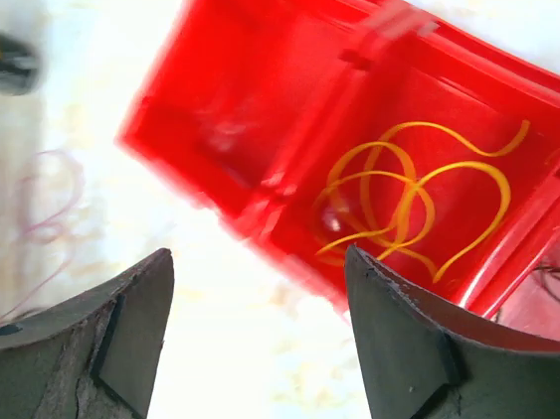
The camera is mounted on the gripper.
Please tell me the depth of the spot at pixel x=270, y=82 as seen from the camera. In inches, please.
~12.3 inches
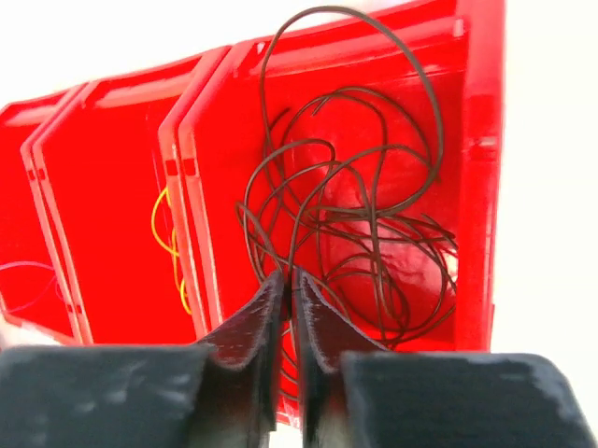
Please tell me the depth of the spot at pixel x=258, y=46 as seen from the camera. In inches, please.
~6.8 inches
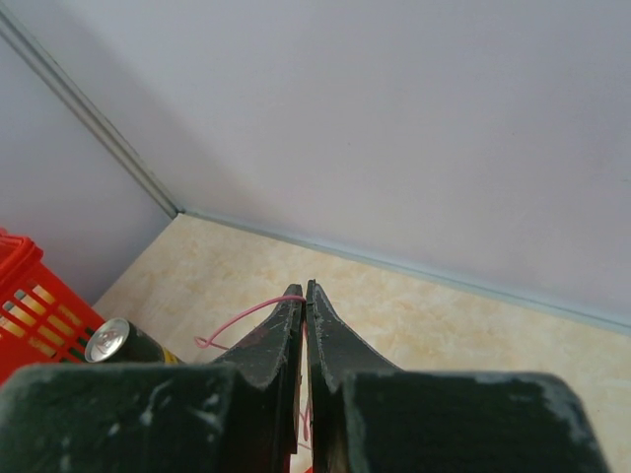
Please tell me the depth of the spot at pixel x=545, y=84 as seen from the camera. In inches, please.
~9.8 inches
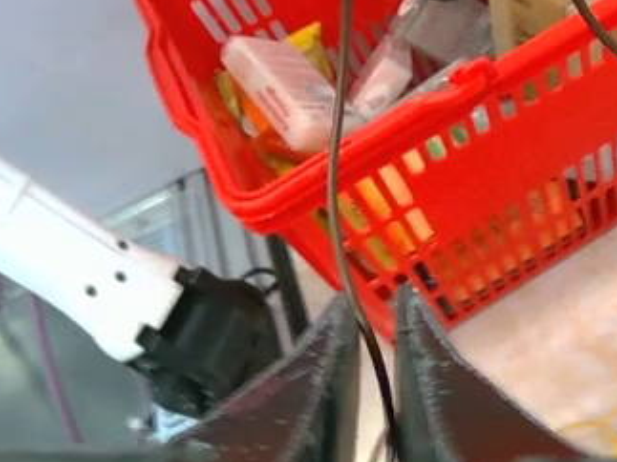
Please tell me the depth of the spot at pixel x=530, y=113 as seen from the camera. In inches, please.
~17.0 inches
